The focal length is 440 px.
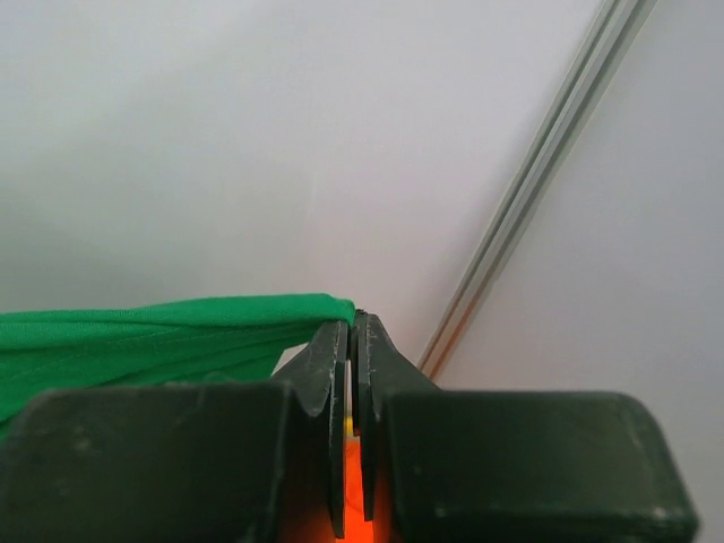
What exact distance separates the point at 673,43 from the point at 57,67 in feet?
1.79

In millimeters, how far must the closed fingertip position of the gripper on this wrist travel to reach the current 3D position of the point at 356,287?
464

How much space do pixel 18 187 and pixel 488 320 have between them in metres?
0.57

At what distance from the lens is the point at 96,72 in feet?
1.29

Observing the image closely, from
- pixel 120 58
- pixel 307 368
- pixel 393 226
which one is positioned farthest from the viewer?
pixel 393 226

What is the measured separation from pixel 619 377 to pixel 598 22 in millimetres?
345

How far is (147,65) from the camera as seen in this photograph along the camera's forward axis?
396mm

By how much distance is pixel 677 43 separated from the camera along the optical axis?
386 millimetres

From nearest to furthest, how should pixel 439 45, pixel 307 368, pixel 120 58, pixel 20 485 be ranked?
pixel 20 485, pixel 307 368, pixel 120 58, pixel 439 45

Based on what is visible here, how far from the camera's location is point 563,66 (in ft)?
1.51

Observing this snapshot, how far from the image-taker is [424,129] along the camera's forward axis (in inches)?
18.97

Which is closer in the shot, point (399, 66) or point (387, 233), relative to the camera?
point (399, 66)

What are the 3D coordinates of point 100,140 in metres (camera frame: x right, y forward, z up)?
(-0.259, 0.430, 0.128)

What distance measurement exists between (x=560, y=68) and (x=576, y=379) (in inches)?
12.83

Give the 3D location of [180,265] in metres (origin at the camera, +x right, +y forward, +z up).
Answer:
(-0.224, 0.539, 0.007)

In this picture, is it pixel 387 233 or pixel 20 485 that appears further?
pixel 387 233

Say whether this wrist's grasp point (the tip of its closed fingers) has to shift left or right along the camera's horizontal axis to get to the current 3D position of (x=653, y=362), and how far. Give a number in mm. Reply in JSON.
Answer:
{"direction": "right", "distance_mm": 254}

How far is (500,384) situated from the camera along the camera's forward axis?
0.57 meters

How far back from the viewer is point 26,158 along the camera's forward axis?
429 mm

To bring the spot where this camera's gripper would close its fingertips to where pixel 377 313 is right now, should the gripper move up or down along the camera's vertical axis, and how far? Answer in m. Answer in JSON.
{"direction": "down", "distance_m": 0.045}

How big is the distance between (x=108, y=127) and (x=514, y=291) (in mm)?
491

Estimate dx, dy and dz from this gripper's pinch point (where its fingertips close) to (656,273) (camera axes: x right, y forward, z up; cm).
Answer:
(26.1, 23.7, 1.6)

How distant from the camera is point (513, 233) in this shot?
558 millimetres

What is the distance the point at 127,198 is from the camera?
1.552ft

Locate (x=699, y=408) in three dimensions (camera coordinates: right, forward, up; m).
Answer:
(0.264, 0.344, -0.108)

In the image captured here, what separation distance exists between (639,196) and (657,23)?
160 mm

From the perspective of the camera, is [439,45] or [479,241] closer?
[439,45]
